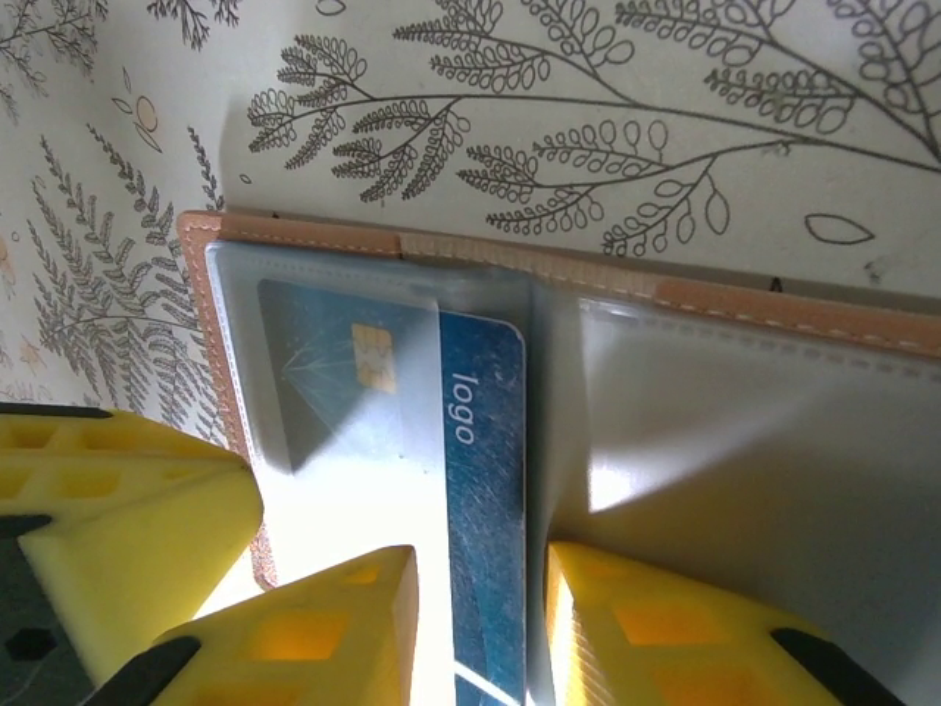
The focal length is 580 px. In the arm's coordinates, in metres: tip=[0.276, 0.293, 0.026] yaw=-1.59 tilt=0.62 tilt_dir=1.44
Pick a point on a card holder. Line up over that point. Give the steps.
Card holder: at (765, 441)
Where the gripper would land: (494, 558)
Error right in the picture ≈ 0.036 m
Error up in the picture ≈ 0.031 m
Picture right, in the arm's axes = (cos(yaw), sin(yaw)) = (cos(-1.59), sin(-1.59)) = (-0.019, -1.000)
Picture up, in the arm's axes = (-sin(yaw), cos(yaw)) = (1.000, -0.019)
Move = error right · picture right + error up · picture up = 0.036 · (-0.019, -1.000) + 0.031 · (1.000, -0.019) = (0.030, -0.037) m
Goal = tip + move = (0.276, 0.293) + (0.030, -0.037) = (0.306, 0.256) m
Length of the move = √(0.030² + (-0.037)²) = 0.048 m
Already lined up (within 0.02 m)? 0.048 ≥ 0.02, so no
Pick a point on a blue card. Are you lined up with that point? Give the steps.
Blue card: at (480, 486)
Where the gripper would land: (494, 558)
Error right in the picture ≈ -0.002 m
Error up in the picture ≈ 0.014 m
Picture right, in the arm's axes = (cos(yaw), sin(yaw)) = (cos(-1.59), sin(-1.59)) = (-0.019, -1.000)
Picture up, in the arm's axes = (-sin(yaw), cos(yaw)) = (1.000, -0.019)
Move = error right · picture right + error up · picture up = -0.002 · (-0.019, -1.000) + 0.014 · (1.000, -0.019) = (0.014, 0.002) m
Goal = tip + move = (0.276, 0.293) + (0.014, 0.002) = (0.290, 0.295) m
Length of the move = √(0.014² + 0.002²) = 0.014 m
Lined up (within 0.02 m)? 0.014 < 0.02, so yes
